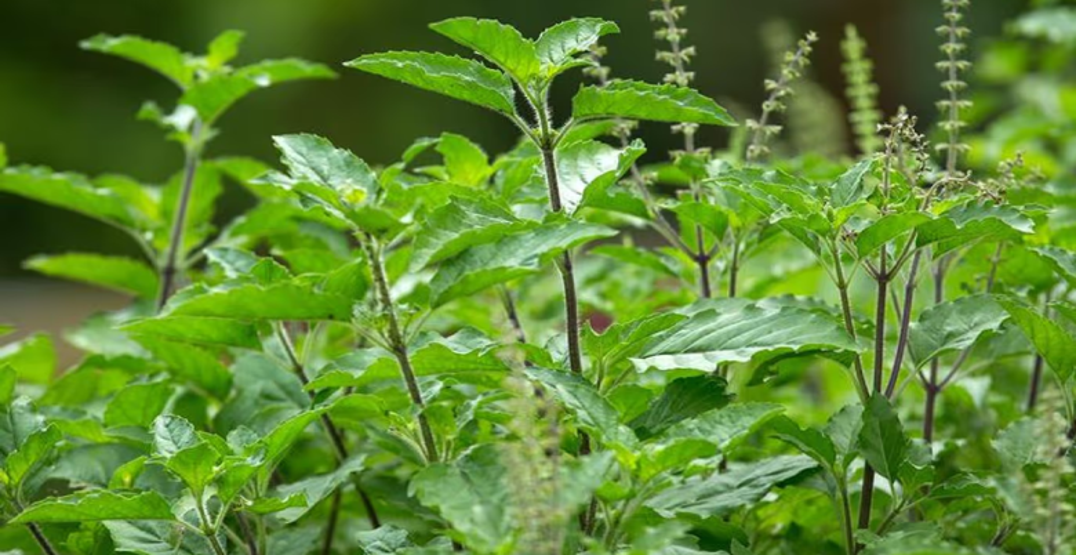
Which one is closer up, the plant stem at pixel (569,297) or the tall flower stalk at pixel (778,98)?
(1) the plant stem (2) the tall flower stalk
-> 1
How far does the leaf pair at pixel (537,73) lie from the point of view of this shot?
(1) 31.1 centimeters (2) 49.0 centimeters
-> 2
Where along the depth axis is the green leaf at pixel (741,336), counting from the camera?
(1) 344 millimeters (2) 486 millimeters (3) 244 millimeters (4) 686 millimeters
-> 2
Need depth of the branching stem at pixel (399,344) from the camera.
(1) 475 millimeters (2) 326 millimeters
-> 1
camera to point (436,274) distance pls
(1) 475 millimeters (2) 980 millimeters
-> 1
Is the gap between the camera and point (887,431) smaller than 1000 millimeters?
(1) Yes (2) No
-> 1
